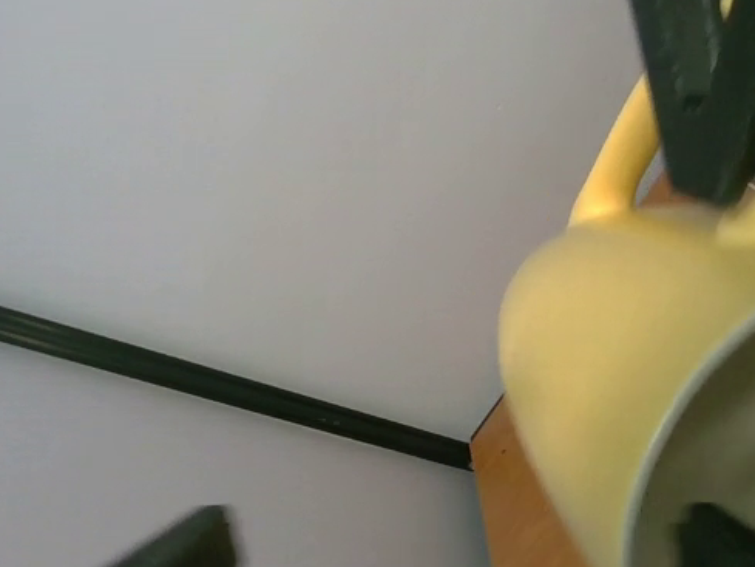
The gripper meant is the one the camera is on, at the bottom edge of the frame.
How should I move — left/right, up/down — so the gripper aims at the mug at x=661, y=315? 0.031 m right, then 0.035 m up
